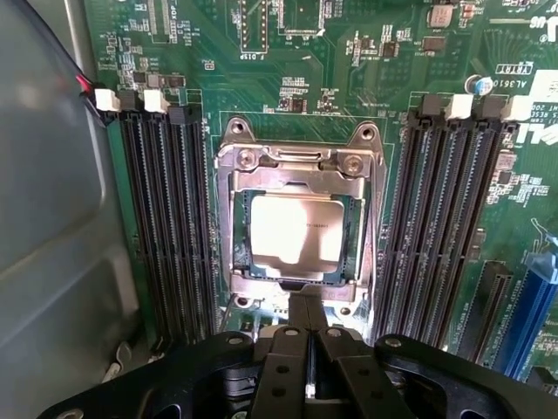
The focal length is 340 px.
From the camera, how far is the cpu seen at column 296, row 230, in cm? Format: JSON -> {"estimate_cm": 16.1}
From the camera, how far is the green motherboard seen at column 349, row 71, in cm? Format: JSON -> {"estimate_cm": 13.8}
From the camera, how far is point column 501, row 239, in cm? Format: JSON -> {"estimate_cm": 15.9}
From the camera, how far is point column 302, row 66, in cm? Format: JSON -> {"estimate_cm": 14.0}
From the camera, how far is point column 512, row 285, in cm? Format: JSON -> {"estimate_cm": 16.8}
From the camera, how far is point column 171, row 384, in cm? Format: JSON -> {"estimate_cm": 8.3}
